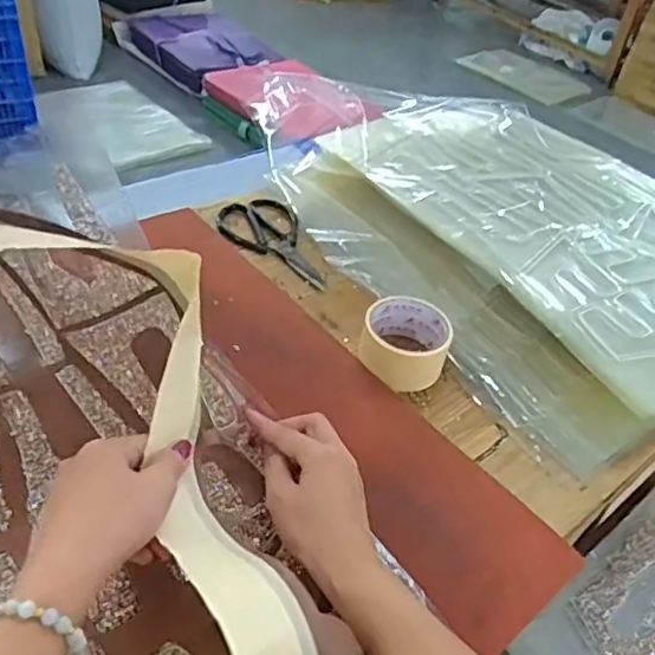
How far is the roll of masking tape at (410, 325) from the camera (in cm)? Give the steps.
Edges: (402, 295), (402, 392)
Physical span ≈ 9.9 cm
Apparent span = 392 − 295 = 97 px
Focal length ≈ 670 px
Depth = focal length × physical span / apparent span = 670 × 9.9 / 97 = 68.4 cm
